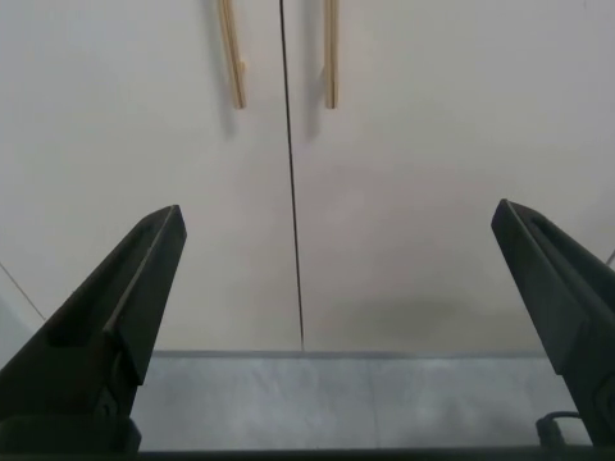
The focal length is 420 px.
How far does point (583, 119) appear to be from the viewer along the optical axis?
1.263 ft

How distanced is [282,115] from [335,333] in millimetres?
385

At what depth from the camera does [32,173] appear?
42.8 centimetres

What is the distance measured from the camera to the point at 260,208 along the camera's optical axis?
46.2 centimetres

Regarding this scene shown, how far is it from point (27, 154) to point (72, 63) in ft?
0.399

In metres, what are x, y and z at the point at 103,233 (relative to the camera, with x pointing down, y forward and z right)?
(0.004, 0.491, -0.242)

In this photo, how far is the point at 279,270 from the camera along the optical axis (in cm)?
54.0

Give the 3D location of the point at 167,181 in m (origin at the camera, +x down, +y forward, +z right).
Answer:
(-0.052, 0.436, -0.147)

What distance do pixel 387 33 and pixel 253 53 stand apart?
11.0 centimetres

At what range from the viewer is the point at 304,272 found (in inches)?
21.35

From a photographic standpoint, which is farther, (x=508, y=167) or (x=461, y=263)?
(x=461, y=263)

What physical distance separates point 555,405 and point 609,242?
384mm

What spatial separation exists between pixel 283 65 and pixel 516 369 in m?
0.728

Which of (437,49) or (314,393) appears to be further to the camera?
(314,393)

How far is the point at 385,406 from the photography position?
29.39 inches

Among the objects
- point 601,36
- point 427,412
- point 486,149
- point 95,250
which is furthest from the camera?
point 427,412

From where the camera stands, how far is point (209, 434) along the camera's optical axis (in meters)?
0.720

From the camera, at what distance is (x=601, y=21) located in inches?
12.77

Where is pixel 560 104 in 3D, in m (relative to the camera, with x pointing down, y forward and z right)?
(-0.115, 0.374, 0.230)

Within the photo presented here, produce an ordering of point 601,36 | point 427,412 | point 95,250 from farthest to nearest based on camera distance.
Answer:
1. point 427,412
2. point 95,250
3. point 601,36

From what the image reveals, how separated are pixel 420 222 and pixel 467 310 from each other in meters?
0.207

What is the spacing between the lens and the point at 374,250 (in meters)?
0.512

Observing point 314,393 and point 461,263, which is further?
point 314,393
